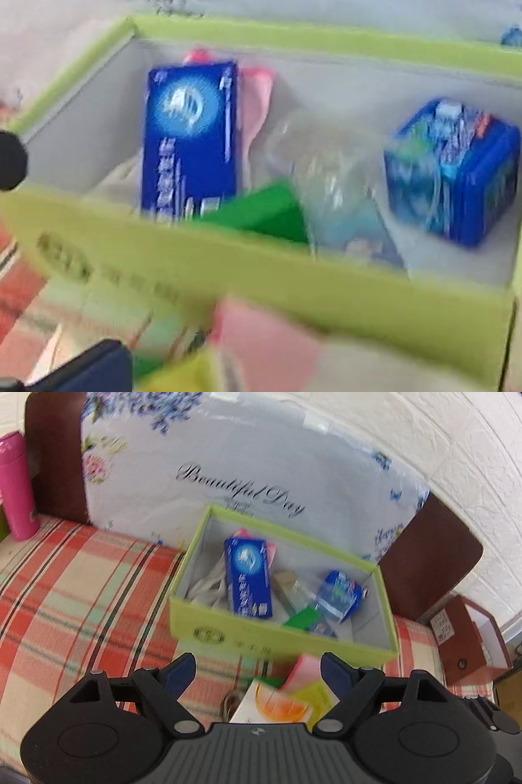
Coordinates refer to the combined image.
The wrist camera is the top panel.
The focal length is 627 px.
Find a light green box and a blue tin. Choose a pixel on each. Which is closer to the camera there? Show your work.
Light green box: pixel (244, 273), depth: about 24.6 cm
Blue tin: pixel (454, 180), depth: about 29.2 cm
Comparison: 24.6 < 29.2
Closer: light green box
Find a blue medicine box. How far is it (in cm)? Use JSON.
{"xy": [189, 129], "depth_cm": 34.9}
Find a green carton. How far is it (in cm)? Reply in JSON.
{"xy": [256, 209], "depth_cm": 28.3}
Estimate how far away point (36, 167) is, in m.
0.331
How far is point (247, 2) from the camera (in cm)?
35.0
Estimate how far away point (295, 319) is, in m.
0.259
